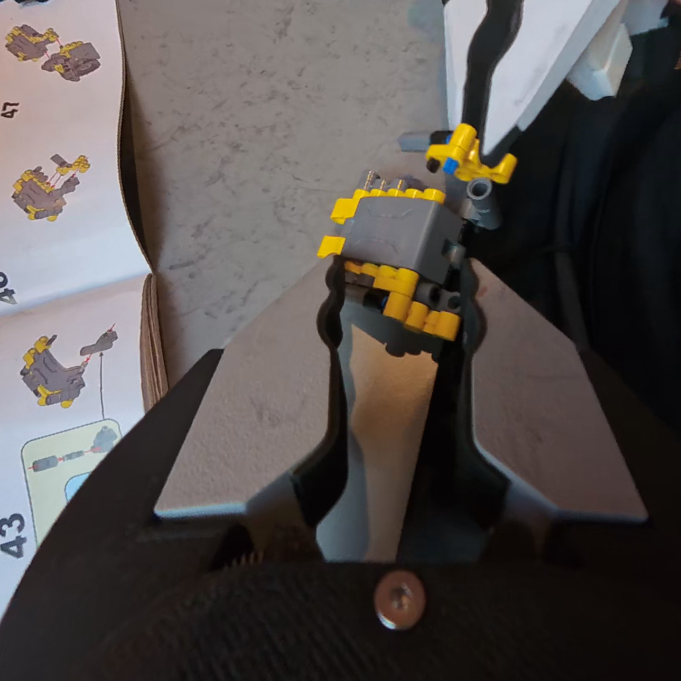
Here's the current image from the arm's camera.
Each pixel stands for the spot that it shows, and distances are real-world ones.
* **distance point (159,656) to point (196,472):** 2.6 centimetres
* **distance point (210,446) to point (288,91):** 17.6 centimetres
* **distance point (292,404) to point (597,237):** 22.1 centimetres
